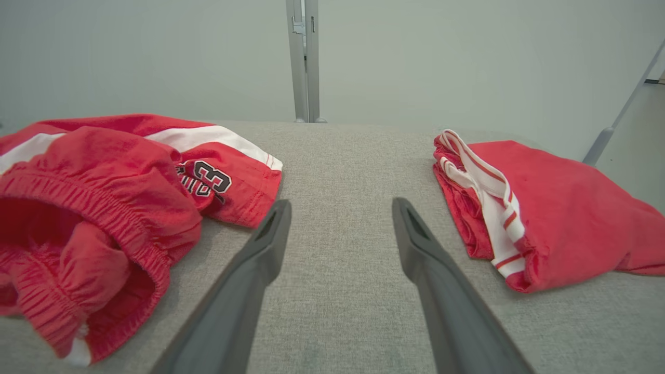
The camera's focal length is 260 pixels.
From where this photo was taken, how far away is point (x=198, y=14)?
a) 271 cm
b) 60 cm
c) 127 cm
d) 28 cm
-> b) 60 cm
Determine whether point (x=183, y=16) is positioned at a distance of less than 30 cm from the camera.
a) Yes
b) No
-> b) No
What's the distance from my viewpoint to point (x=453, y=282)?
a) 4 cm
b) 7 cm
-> b) 7 cm
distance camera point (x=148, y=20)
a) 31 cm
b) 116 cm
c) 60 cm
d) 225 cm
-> c) 60 cm
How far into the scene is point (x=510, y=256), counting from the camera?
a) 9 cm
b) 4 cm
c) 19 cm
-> c) 19 cm
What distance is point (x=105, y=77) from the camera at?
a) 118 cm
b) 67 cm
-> b) 67 cm
